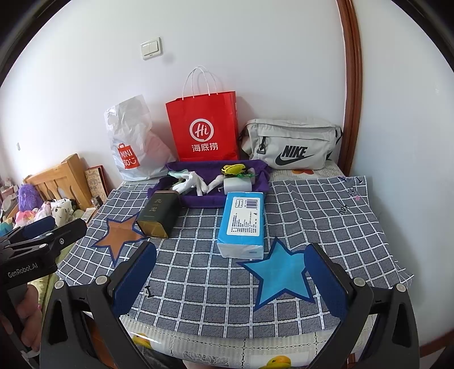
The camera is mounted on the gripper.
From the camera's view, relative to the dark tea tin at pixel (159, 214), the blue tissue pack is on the right.
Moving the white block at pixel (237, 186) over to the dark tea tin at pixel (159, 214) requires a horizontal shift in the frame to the left.
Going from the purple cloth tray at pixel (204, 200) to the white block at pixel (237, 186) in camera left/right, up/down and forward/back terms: 91 mm to the right, 39 mm up and 31 mm forward.
